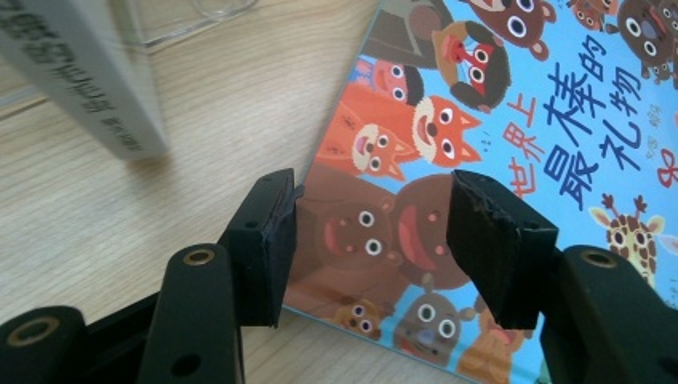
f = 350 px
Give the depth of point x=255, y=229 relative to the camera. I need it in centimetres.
7.1 cm from the camera.
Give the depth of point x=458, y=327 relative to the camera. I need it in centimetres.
13.7 cm from the camera.
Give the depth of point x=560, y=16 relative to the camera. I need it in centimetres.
20.0 cm from the camera.
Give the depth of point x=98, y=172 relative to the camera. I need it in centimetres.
11.5 cm from the camera.
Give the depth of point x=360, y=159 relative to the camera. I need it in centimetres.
14.4 cm from the camera.
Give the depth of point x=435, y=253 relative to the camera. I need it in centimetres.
13.4 cm from the camera.
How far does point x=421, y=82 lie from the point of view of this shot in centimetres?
16.2 cm.
